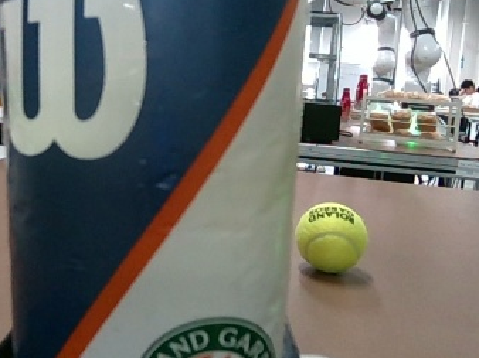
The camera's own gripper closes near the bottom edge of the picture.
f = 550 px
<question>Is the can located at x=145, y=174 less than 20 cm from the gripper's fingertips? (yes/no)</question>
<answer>Yes.</answer>
